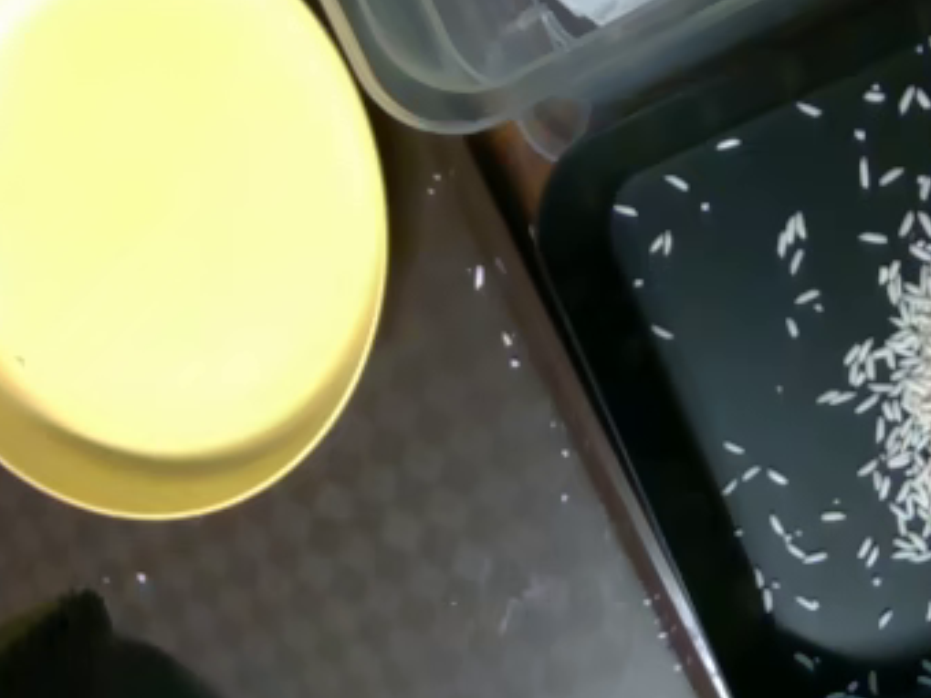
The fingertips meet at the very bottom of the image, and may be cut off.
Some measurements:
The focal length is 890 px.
Relative to the end effector, the yellow plate near (127, 198) falls on the left.
Depth-wise, along the approach, the yellow plate near (127, 198) lies in front of the fingers by 20.6 centimeters.
